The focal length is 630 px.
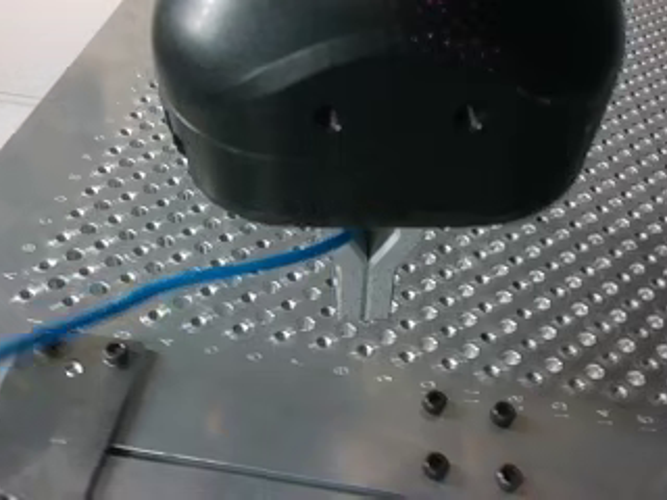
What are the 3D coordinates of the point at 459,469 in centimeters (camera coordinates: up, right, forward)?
(-9.0, 5.2, 26.0)

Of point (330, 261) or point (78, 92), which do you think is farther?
point (78, 92)

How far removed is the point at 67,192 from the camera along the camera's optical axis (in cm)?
35.0

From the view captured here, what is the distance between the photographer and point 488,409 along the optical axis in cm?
28.4

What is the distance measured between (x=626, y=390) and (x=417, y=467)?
115 millimetres

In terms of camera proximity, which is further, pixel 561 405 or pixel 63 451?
pixel 561 405

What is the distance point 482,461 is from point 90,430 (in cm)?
16.0

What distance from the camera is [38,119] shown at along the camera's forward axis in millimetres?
394

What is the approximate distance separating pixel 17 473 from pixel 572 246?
305 millimetres

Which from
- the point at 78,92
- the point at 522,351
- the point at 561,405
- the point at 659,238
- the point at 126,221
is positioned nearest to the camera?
the point at 561,405

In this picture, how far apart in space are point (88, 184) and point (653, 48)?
50.7cm

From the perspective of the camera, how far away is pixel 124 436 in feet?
0.815

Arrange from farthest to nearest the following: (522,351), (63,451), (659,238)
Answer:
(659,238) → (522,351) → (63,451)

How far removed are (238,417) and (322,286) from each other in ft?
0.286

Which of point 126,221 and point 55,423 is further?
point 126,221

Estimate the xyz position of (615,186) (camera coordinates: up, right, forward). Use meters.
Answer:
(0.041, 0.185, 0.423)

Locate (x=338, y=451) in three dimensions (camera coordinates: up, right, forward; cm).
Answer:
(-8.3, 0.2, 25.8)

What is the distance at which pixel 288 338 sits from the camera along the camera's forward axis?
297 millimetres

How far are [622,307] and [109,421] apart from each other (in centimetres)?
26.3

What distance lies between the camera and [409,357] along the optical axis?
300mm

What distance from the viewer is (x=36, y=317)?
0.285 metres

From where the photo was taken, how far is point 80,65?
0.447 metres

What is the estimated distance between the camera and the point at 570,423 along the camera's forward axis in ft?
0.932
